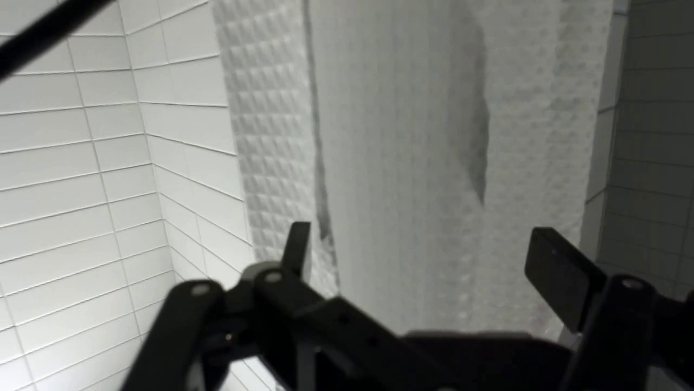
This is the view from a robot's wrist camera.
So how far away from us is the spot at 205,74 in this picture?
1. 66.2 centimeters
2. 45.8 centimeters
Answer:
1
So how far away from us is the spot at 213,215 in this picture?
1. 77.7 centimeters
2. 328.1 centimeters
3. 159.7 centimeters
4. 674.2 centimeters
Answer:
1
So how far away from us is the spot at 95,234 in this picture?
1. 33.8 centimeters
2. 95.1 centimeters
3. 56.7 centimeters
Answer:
2
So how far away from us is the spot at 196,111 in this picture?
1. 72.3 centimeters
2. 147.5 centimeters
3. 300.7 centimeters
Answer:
1
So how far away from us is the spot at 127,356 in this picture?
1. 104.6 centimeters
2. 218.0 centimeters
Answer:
1
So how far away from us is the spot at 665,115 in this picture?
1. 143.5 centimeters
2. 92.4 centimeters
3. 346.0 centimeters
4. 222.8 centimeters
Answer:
2
